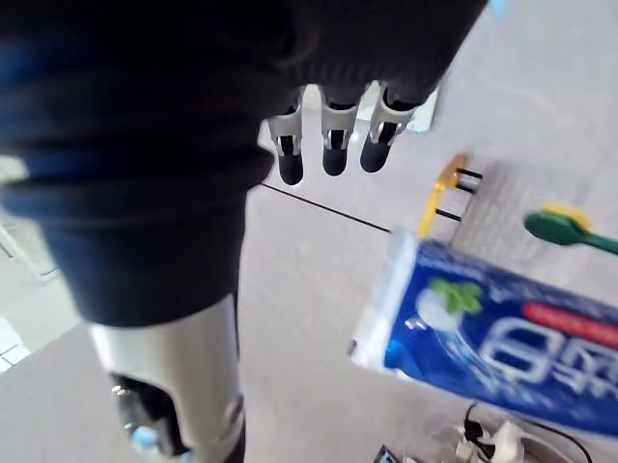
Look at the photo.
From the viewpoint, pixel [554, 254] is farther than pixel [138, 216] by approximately 369 millimeters.
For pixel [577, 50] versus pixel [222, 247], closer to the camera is pixel [222, 247].
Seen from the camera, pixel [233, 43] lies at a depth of 52 millimeters.
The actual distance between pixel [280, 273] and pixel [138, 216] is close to 804 millimeters.
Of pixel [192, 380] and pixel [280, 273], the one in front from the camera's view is pixel [192, 380].
